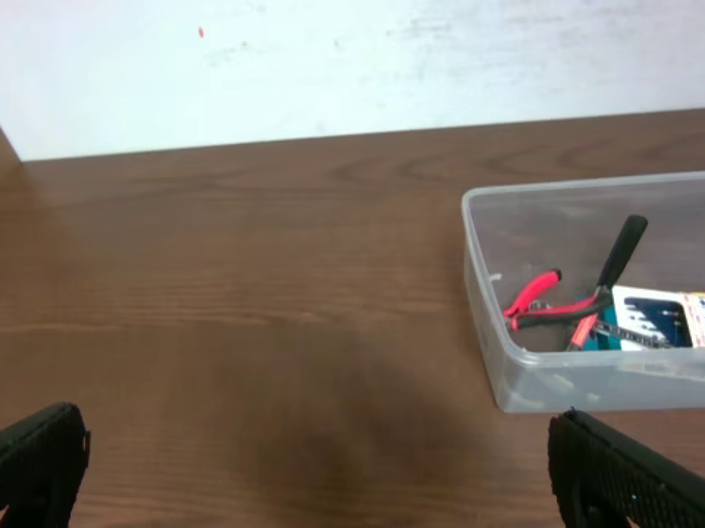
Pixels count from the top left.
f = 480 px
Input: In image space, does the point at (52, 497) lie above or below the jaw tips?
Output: Below.
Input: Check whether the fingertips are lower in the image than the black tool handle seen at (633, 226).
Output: Yes.
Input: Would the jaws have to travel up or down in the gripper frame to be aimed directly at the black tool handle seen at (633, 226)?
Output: Down.
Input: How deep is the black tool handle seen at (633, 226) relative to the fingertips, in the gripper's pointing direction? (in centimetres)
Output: 32.4 cm.
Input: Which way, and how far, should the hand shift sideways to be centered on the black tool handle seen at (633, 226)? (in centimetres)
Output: Right by 28.0 cm.
